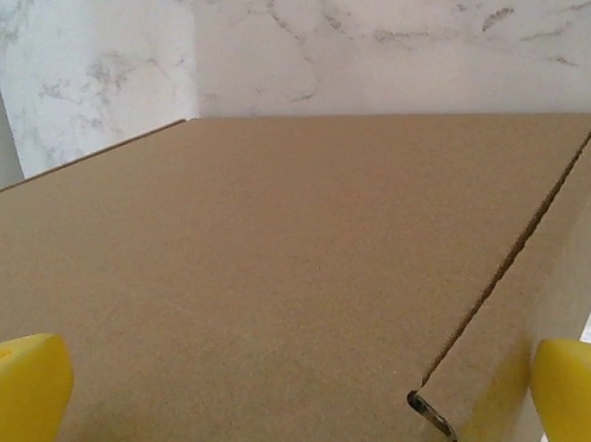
How big is the sideways gap from the hand to the paper box at (276, 271), and which way? Answer: 0.7 centimeters left
Give the along-axis distance from the fingertip plane to the paper box at (276, 271). Answer: 4.0 centimeters
